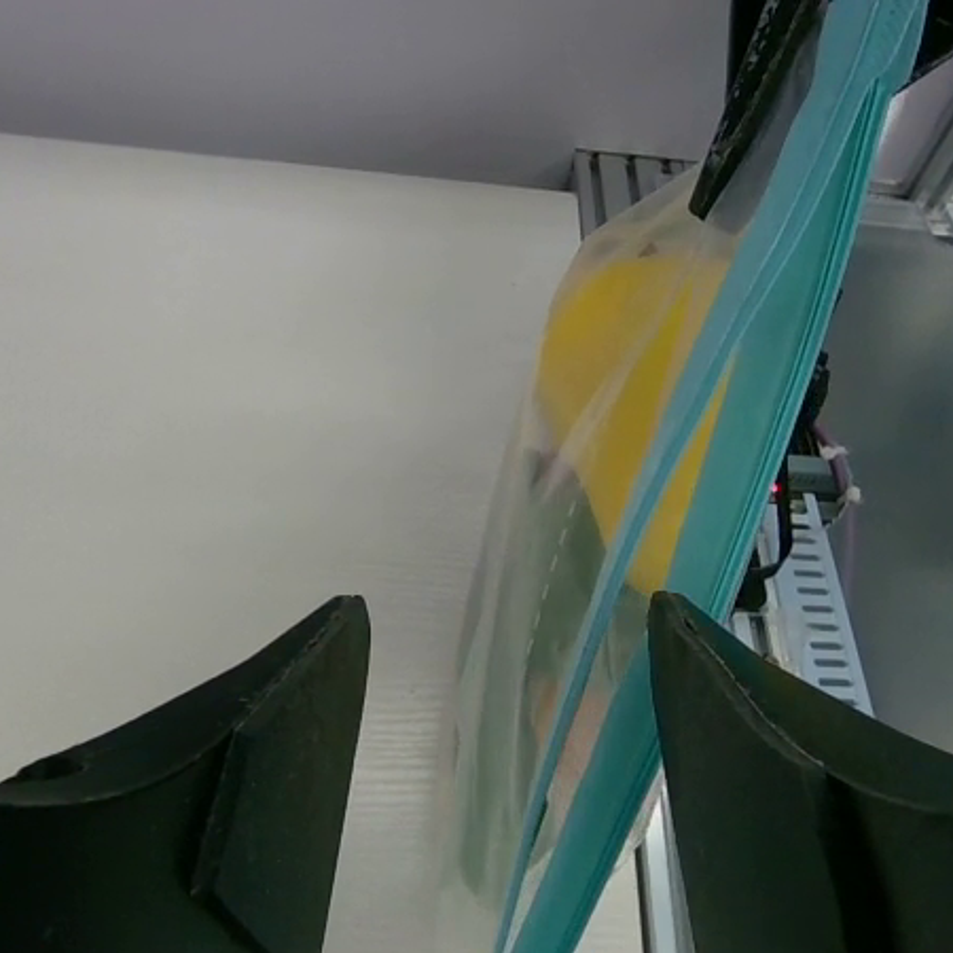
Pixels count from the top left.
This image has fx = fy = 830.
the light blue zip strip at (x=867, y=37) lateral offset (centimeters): right 6
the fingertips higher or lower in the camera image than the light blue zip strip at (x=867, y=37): lower
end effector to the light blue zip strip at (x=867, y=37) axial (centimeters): 6
